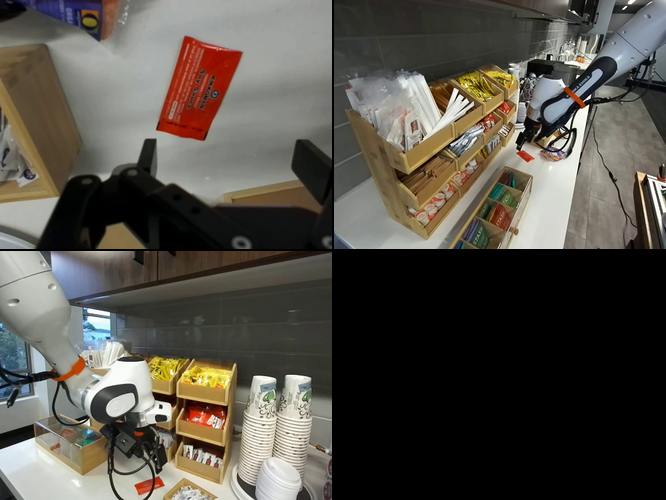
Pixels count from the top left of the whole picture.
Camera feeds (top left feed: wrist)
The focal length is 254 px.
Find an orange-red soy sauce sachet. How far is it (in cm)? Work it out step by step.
Location: (199, 90)
Edges: (170, 82), (223, 98)
Apparent size = sqrt((223 - 170)**2 + (98 - 82)**2) = 55 px
Actual size ~ 4.5 cm
Distance from the camera = focal length * actual size / apparent size = 254 * 4.5 / 55 = 20.8 cm
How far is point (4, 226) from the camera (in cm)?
28.3
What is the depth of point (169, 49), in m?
0.18
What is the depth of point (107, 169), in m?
0.25
